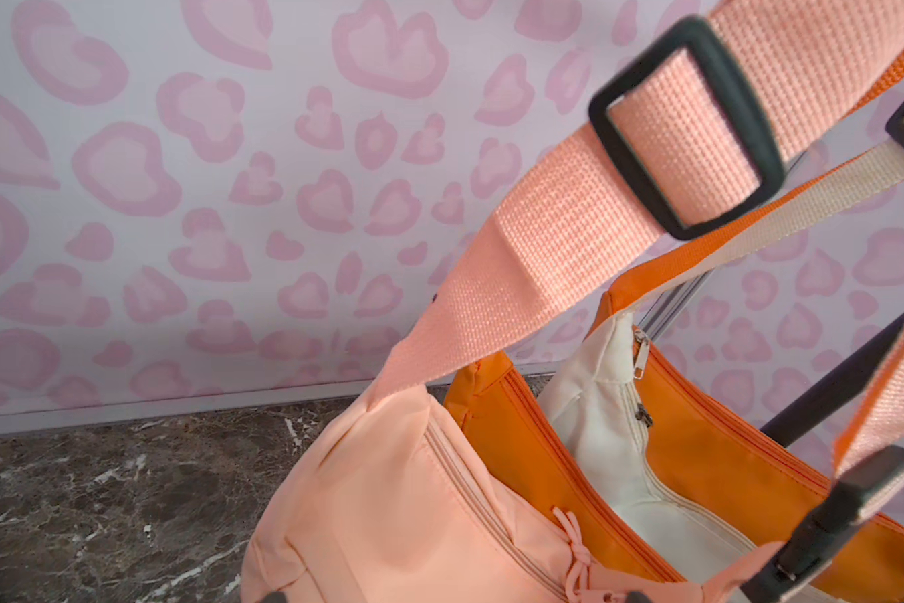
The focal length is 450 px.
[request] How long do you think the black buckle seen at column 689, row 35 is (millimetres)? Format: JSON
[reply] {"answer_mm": 45}
